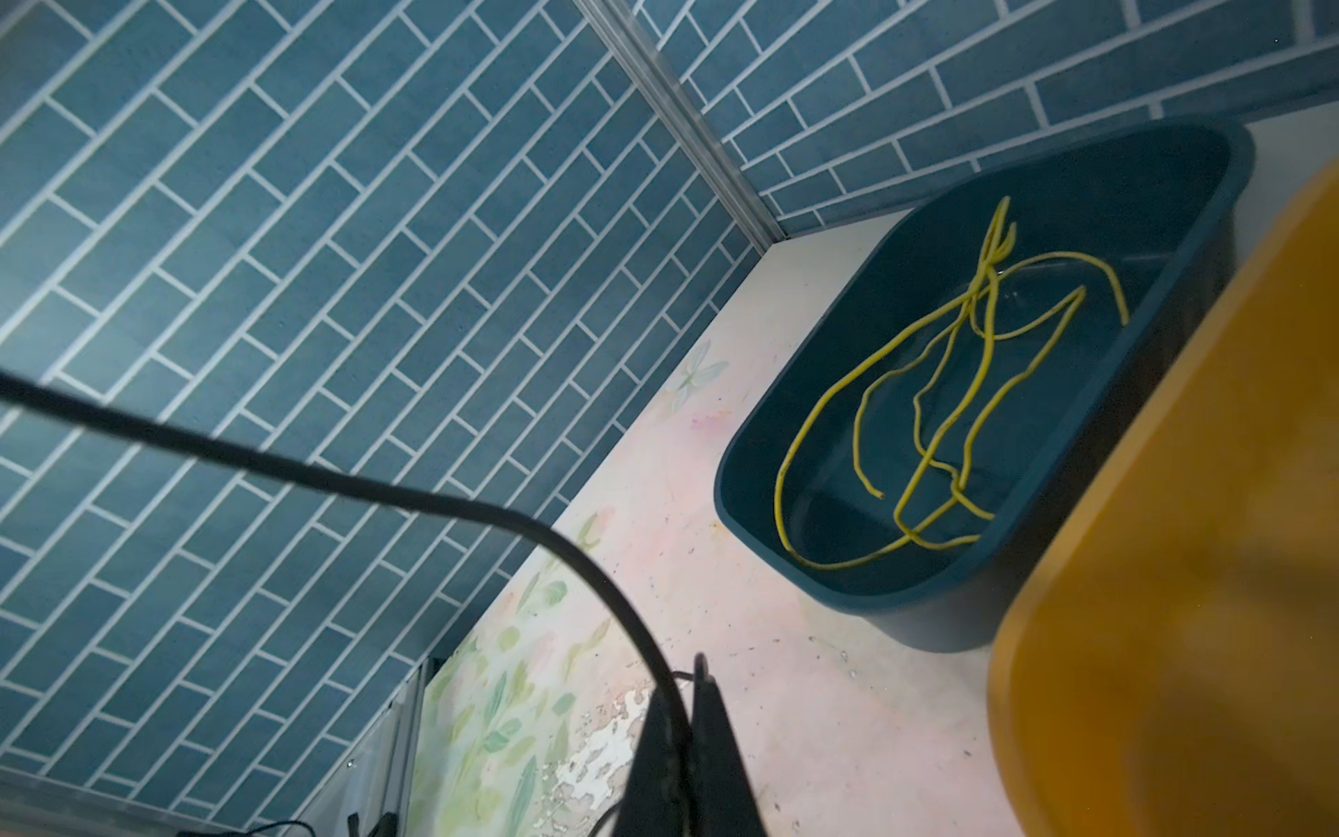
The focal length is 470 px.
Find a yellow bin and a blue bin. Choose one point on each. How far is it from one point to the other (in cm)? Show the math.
Yellow bin: at (1164, 667), depth ≈ 14.8 cm
Blue bin: at (1132, 199), depth ≈ 22.5 cm
Offset in the image plane ≈ 18.6 cm
Depth offset = 22.5 - 14.8 = 7.7 cm
Total distance = √(offset in the image plane² + depth offset²) = √(18.6² + 7.7²) = 20.1 cm
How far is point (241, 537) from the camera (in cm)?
53.1
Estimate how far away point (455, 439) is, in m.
0.596
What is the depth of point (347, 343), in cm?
53.2
